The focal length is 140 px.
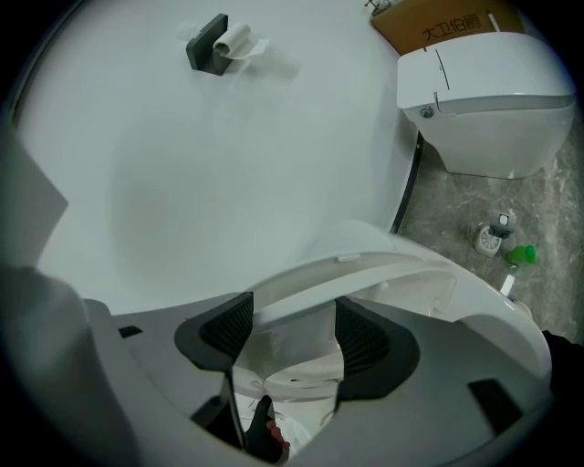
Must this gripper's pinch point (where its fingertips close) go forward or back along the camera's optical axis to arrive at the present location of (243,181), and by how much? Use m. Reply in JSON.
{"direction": "forward", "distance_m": 0.251}

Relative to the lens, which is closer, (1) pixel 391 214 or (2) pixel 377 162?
(2) pixel 377 162

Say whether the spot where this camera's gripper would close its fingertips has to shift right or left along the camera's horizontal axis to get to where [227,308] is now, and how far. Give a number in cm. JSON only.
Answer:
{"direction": "left", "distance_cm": 2.7}

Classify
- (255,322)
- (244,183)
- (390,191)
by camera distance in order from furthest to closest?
(390,191), (244,183), (255,322)

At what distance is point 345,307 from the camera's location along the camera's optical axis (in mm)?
73

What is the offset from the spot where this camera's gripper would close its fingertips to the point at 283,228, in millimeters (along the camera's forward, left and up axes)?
(340, 24, 56)

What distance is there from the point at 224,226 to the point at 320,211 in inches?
12.55

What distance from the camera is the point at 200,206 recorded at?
33.6cm

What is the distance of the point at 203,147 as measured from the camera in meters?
0.291

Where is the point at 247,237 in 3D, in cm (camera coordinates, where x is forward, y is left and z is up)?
(41.2, 13.9, -2.6)

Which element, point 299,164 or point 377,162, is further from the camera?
point 377,162

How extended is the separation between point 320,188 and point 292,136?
7.36 inches

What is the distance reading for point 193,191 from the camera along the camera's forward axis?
12.48 inches

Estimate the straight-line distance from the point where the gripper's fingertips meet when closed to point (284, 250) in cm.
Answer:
36.9

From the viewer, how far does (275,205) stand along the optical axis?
0.413 metres

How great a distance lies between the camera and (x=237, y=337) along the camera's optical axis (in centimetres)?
6.8

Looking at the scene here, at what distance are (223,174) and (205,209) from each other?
107 millimetres

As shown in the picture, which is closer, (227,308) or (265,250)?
(227,308)

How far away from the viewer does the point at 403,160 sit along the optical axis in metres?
0.549

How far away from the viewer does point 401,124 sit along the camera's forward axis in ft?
1.575

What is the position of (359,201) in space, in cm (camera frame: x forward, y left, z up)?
(52.1, -27.3, 11.4)

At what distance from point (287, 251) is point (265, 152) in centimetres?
32.4

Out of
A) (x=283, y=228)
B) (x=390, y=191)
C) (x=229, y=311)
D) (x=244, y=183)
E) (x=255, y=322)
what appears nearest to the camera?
(x=229, y=311)

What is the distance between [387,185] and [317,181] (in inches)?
15.00

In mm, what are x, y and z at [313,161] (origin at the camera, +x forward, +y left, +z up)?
(409, -65, 214)

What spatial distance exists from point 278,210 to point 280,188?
6.7 cm

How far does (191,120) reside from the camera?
254mm
